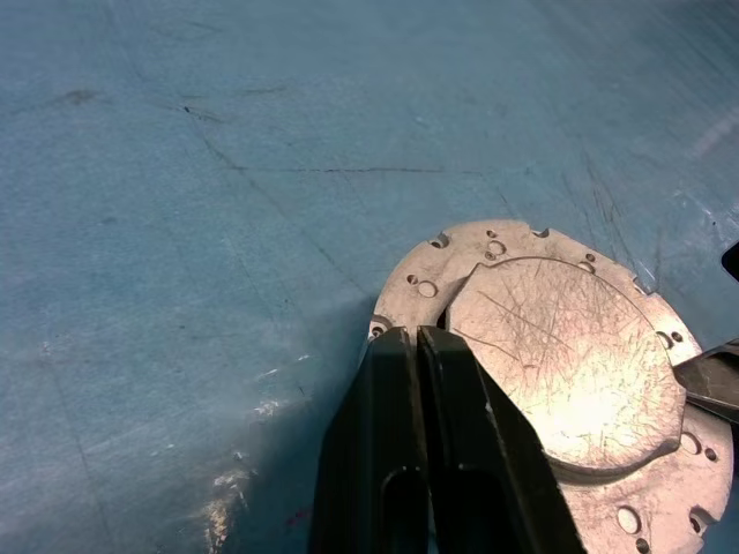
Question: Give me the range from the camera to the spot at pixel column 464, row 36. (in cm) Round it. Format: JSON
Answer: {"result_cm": 27}

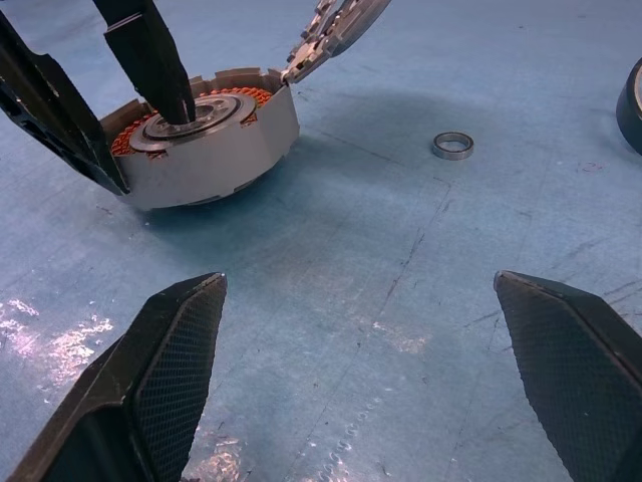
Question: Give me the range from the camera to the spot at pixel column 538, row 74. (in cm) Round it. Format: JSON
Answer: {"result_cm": 26}

